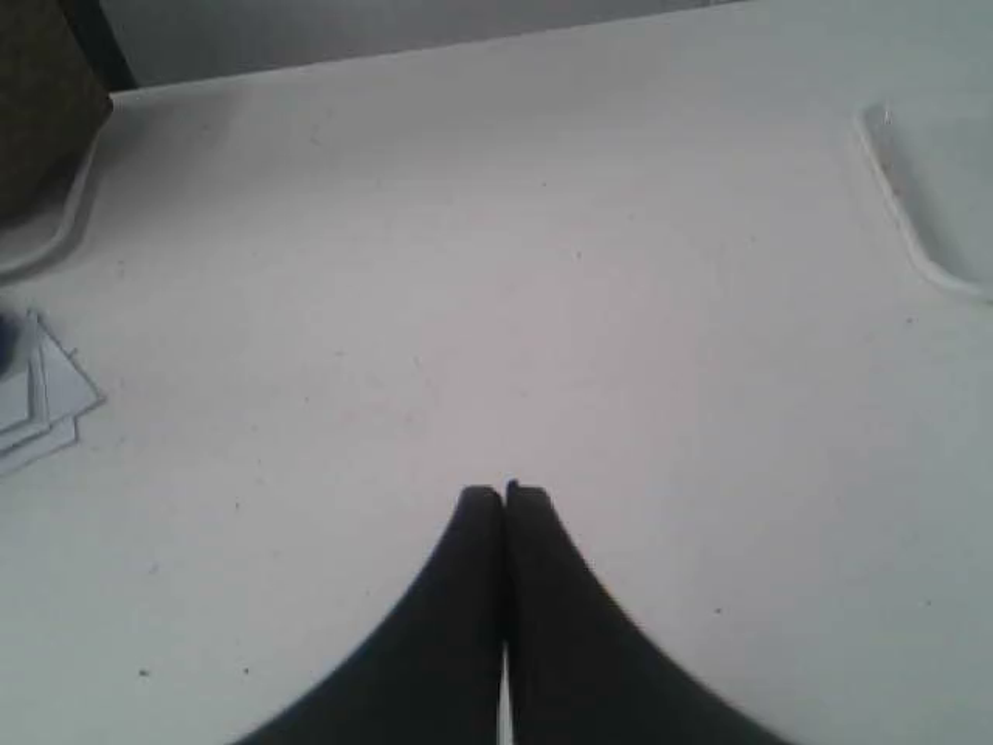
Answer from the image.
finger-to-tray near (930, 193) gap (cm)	38.7
